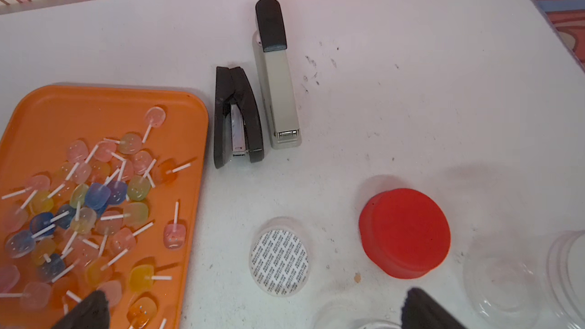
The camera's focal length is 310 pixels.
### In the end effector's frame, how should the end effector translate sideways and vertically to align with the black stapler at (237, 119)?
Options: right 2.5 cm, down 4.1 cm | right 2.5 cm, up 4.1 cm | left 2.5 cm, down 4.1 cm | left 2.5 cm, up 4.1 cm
left 2.5 cm, down 4.1 cm

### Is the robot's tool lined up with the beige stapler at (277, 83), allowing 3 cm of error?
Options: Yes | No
Yes

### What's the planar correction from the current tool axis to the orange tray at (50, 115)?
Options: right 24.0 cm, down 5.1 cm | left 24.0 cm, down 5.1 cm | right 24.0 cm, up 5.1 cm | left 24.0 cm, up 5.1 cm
left 24.0 cm, down 5.1 cm

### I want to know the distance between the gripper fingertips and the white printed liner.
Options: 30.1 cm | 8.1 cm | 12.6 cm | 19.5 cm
19.5 cm

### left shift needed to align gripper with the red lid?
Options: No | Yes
No

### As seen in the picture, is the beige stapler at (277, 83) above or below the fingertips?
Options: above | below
above

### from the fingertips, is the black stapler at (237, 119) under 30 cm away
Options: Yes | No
Yes

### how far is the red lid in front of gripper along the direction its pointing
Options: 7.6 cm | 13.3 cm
13.3 cm

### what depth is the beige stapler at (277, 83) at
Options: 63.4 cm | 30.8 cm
30.8 cm

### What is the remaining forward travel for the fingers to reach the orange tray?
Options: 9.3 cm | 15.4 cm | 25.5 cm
25.5 cm

